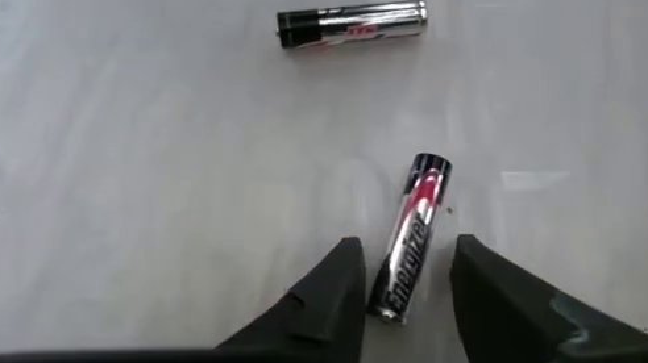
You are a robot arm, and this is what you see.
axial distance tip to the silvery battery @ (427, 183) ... 0.8 cm.
